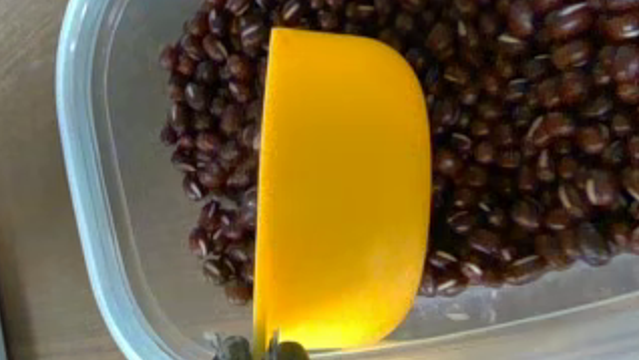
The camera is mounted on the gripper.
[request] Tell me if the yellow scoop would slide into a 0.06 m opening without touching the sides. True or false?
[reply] True
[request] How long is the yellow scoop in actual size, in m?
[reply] Around 0.058 m
